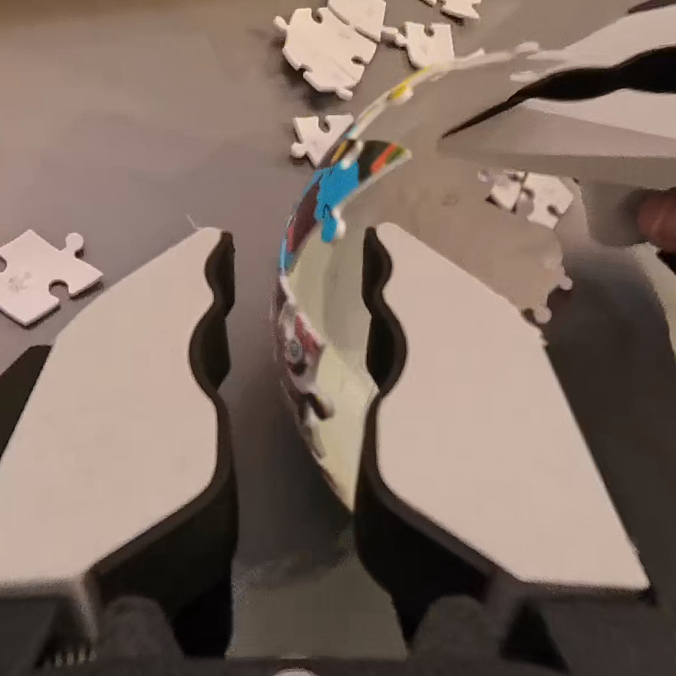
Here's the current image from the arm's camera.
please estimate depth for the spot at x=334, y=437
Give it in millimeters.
144 millimeters
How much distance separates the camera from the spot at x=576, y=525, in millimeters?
71 millimeters
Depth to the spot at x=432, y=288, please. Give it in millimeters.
106 millimeters
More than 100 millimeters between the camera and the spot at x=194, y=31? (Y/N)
Y
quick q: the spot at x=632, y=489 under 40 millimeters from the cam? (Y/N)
N
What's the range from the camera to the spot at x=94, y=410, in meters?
0.081 meters
